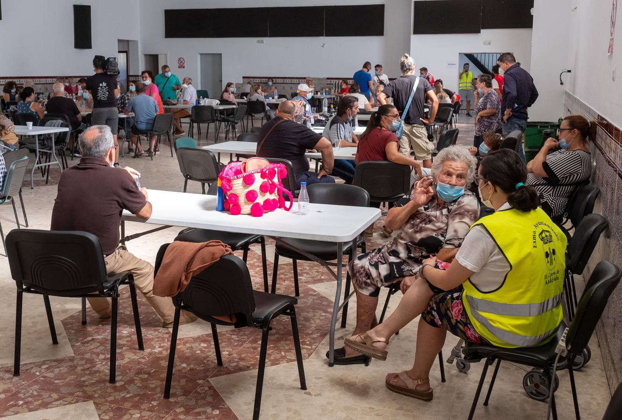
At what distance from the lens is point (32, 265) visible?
285cm

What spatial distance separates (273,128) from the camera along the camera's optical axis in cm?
517

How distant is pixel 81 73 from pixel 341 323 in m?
15.8

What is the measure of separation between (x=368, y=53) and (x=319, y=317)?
617 inches

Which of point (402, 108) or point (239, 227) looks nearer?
point (239, 227)

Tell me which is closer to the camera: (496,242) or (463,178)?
(496,242)

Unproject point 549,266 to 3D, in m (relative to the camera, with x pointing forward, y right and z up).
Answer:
(2.30, 0.87, -0.21)

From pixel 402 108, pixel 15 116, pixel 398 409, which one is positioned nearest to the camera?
pixel 398 409

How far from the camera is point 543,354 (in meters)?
2.31

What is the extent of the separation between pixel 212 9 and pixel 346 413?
1857 centimetres

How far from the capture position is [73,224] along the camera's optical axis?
3.06 m

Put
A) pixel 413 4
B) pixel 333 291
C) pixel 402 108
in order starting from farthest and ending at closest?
pixel 413 4 → pixel 402 108 → pixel 333 291

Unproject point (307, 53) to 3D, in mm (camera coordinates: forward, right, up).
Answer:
(19000, -106, 4745)

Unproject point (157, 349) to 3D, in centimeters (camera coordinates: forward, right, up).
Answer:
(331, -81, -74)

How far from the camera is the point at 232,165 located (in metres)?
3.44

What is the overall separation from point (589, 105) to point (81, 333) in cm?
433

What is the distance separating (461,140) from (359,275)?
9643 mm

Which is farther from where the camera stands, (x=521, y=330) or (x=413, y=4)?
(x=413, y=4)

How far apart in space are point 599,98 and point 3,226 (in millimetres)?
5165

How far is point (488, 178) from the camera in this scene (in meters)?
2.45

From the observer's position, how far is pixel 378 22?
18.2m

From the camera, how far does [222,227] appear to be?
3.18m

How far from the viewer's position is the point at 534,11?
974 centimetres
